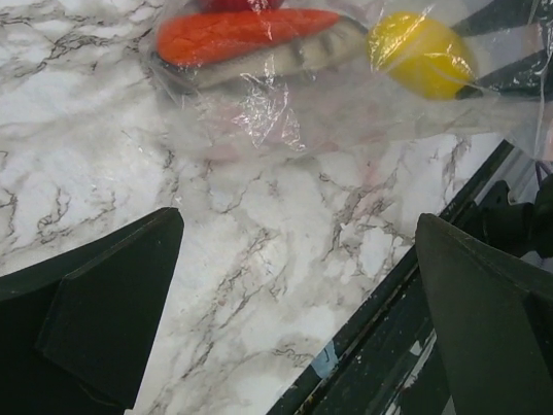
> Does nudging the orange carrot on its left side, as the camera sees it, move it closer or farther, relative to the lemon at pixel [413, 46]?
Closer
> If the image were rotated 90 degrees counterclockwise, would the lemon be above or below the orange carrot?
Above
